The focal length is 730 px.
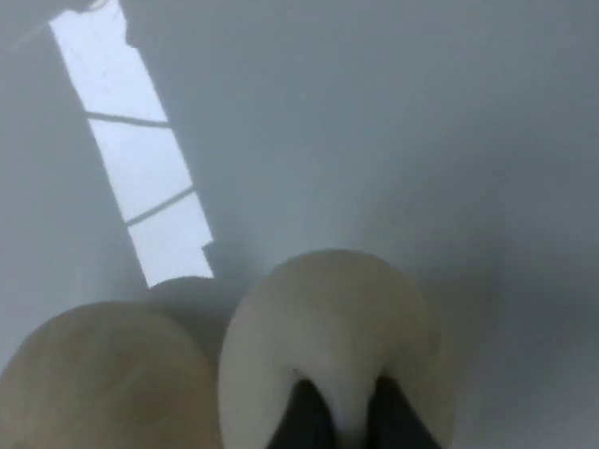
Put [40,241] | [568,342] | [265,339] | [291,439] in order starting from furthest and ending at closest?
1. [40,241]
2. [568,342]
3. [265,339]
4. [291,439]

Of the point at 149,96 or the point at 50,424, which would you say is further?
the point at 149,96

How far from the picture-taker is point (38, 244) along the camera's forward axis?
21.4 centimetres

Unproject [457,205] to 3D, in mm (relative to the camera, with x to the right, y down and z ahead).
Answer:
(36, -4, 164)

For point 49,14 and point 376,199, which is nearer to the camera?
point 376,199

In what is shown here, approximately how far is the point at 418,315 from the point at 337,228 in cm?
4.9

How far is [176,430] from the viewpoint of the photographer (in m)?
0.16

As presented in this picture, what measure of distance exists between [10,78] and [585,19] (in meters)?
0.16

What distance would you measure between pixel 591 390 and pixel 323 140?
8.3 centimetres

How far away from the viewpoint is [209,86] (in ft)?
0.62

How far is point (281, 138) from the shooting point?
0.18 m

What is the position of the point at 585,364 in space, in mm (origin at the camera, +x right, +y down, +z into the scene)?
(61, 30, 154)

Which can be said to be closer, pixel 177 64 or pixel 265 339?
pixel 265 339

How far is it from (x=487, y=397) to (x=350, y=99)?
2.99 inches

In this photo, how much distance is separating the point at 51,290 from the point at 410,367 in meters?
0.13

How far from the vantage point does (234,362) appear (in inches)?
5.28

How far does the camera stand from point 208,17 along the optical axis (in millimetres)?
188

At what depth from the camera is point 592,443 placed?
0.15 metres

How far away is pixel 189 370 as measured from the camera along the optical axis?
16.4 centimetres

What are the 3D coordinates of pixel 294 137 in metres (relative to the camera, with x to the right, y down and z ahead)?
(-0.001, -0.021, 0.179)

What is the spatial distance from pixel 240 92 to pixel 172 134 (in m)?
0.02

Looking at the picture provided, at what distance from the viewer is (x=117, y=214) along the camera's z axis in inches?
7.93

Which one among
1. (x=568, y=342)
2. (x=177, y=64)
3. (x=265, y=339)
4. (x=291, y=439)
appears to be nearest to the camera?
(x=291, y=439)
